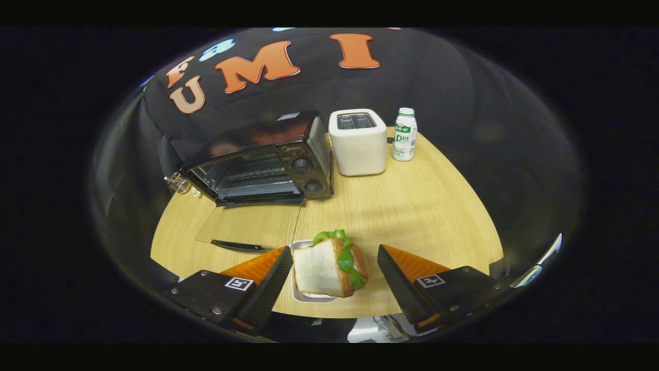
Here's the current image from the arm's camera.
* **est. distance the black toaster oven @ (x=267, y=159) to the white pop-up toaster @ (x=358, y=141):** 31 centimeters
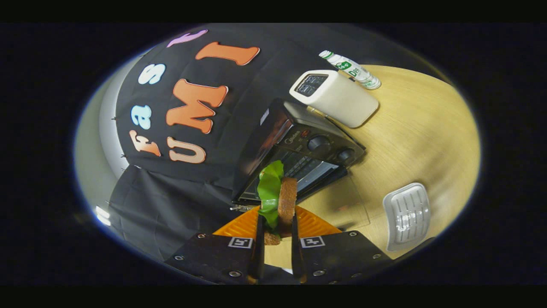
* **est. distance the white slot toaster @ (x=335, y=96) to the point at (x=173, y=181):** 127 centimeters
